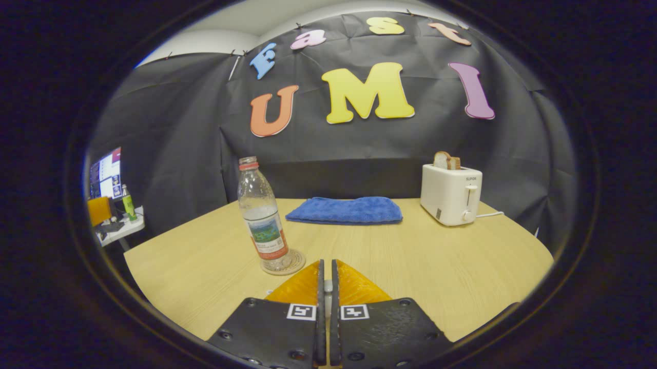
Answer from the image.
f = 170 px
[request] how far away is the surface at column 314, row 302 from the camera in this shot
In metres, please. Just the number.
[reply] 0.081
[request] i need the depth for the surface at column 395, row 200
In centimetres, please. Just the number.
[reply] 65.0
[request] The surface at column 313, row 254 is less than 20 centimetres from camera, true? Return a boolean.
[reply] false
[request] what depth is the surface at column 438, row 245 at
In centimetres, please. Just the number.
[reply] 30.4
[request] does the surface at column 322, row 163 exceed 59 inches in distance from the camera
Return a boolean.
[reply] false
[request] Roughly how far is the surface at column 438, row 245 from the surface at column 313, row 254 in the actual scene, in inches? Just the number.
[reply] 11.1
